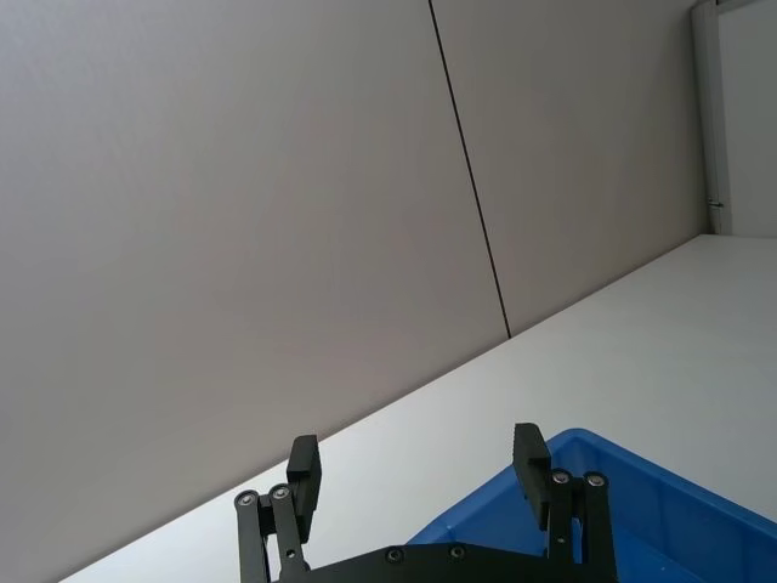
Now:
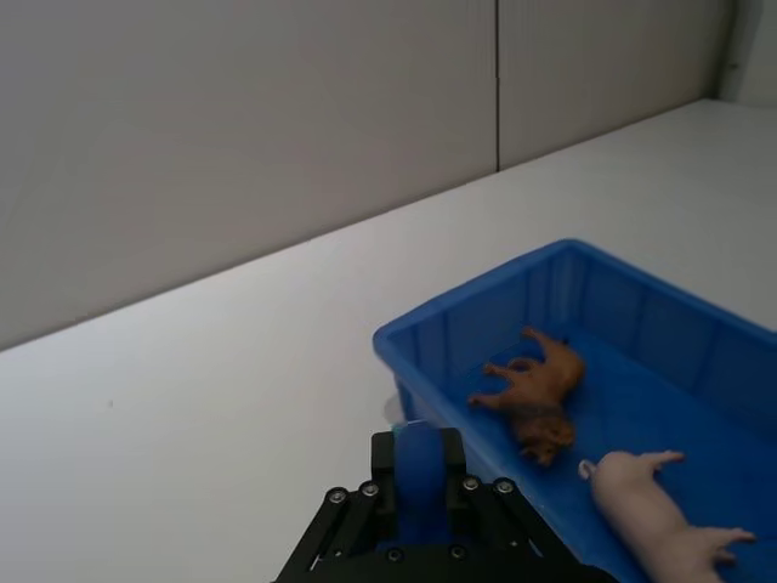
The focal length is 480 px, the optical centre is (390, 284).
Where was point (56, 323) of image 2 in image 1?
[82, 560]
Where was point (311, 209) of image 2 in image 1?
[329, 405]
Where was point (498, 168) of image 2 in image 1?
[509, 334]
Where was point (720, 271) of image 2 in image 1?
[752, 432]
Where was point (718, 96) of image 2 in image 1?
[714, 231]
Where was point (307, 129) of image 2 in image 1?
[317, 334]
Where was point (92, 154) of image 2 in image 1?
[123, 391]
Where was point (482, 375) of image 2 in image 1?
out of view
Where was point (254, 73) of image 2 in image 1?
[264, 296]
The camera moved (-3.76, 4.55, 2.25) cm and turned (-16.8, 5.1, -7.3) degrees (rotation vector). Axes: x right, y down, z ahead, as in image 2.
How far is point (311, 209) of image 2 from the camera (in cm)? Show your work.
In image 1: (329, 405)
Lens distortion: small
Without the rotation = (329, 405) rotated by (16.8, -5.1, 7.3) degrees = (281, 252)
Shift in y = 252 − 209 = 43 px
Pixels from centre = 252 − 284 = -32 px
Depth = (focal length × move down − pixels from centre × move ahead) ÷ shift = (480 × 4.55 − (-32) × 2.25) ÷ 43 = (2184 − (-72)) ÷ 43 = 2256 ÷ 43 = 52.5 cm
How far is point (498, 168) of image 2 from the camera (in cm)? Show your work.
In image 1: (509, 334)
Lens distortion: small
Without the rotation = (509, 334) rotated by (16.8, -5.1, 7.3) degrees = (467, 205)
Shift in y = 205 − 168 = 37 px
Pixels from centre = 205 − 284 = -79 px
Depth = (focal length × move down − pixels from centre × move ahead) ÷ shift = (480 × 4.55 − (-79) × 2.25) ÷ 37 = (2184 − (-177.75)) ÷ 37 = 2361.75 ÷ 37 = 63.8 cm
